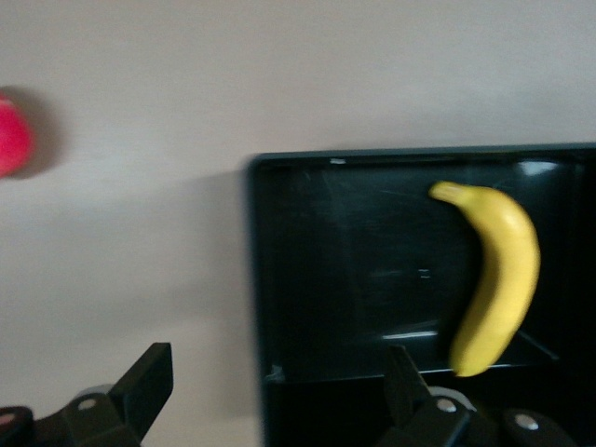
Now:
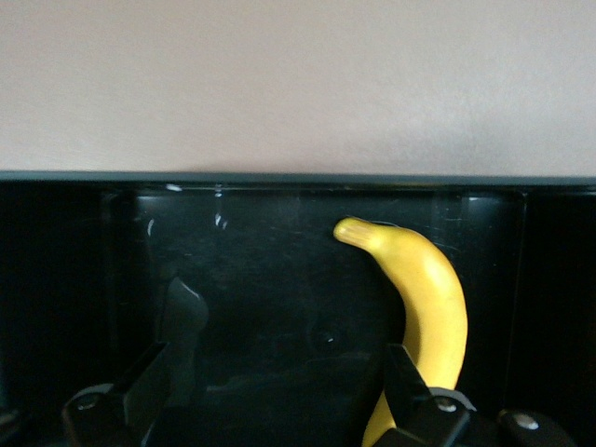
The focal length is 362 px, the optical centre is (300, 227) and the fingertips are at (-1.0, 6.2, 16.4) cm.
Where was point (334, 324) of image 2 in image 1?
[429, 263]
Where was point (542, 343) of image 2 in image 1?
out of view
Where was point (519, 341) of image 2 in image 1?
[576, 273]
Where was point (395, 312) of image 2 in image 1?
[475, 252]
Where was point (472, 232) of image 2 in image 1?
[536, 188]
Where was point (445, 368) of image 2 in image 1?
[521, 289]
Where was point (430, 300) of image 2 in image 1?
[509, 239]
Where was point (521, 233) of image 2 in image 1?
[576, 187]
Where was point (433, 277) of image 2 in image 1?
[511, 222]
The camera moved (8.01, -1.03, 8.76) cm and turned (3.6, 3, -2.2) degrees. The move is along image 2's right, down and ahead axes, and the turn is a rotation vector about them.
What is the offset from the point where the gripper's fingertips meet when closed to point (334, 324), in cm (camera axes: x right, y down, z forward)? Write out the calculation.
Same point in image 1: (429, 263)
Lens distortion: small
Corrected for the turn = (429, 263) rotated by (-3.6, -3, 2.2) degrees = (407, 290)
Parallax in x = 407 - 334 = 73 px
Pixels from centre = 407 - 300 = 107 px
Depth = (focal length * move right - pixels from centre * move ahead) / parallax = (362 * 8.01 - 107 * 8.76) / 73 = (2899.62 - 937.32) / 73 = 1962.3 / 73 = 26.9 cm
Right of the camera = (x - centre x) * depth / focal length = (334 - 300) * 26.9 / 362 = 2.5 cm
Down from the camera = (y - centre y) * depth / focal length = (324 - 227) * 26.9 / 362 = 7.2 cm
From the fingertips = (right, down, depth) - fingertips = (2.5, 7.2, 26.9) - (-1.0, 6.2, 16.4) = (3.5, 1.0, 10.5) cm
Is that point where the fingertips would close? no
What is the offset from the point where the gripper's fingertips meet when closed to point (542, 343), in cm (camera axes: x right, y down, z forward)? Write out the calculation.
Same point in image 1: out of view, so can't triangulate
Estimated depth: about 25.5 cm
Right of the camera: about 17.2 cm
Down from the camera: about 8.3 cm
From the fingertips = (right, down, depth) - fingertips = (17.2, 8.3, 25.5) - (-1.0, 6.2, 16.4) = (18.2, 2.1, 9.1) cm
Is that point where the fingertips would close? no
